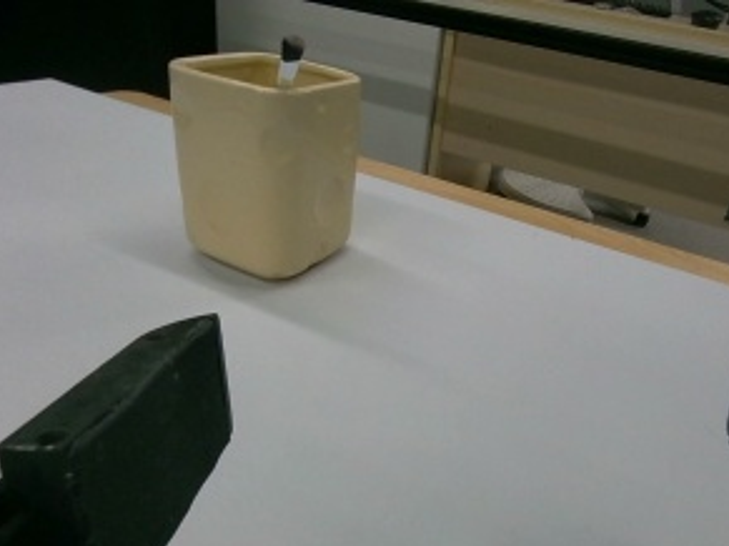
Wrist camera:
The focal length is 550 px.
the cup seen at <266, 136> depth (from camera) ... 26.6 centimetres
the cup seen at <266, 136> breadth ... 9.6 centimetres
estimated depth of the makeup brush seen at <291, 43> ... 24.2 centimetres
